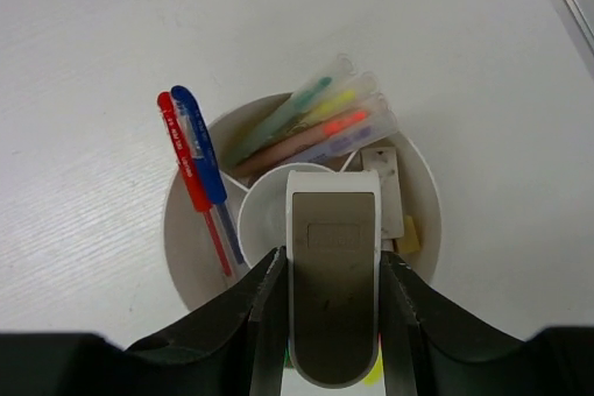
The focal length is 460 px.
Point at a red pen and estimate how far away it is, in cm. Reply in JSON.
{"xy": [191, 181], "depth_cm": 23.7}
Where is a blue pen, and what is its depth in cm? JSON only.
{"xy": [206, 163], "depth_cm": 22.9}
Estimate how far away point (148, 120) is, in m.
0.333
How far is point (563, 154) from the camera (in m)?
0.345
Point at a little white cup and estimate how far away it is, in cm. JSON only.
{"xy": [261, 216], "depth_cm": 22.5}
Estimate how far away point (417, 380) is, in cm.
7.7
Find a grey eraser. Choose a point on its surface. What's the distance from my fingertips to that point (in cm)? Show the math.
Where the fingertips would meet: at (332, 260), depth ≈ 14.9 cm
Grey eraser: at (333, 303), depth ≈ 13.4 cm
Ahead = object depth - fingertip depth = 13.4 - 14.9 = -1.5 cm
Right of the fingertips ≈ 0.0 cm
Down from the fingertips ≈ 1.0 cm
Distance = √(ahead² + right² + down²) = √((-1.5)² + 0.0² + 1.0²) = 1.8 cm
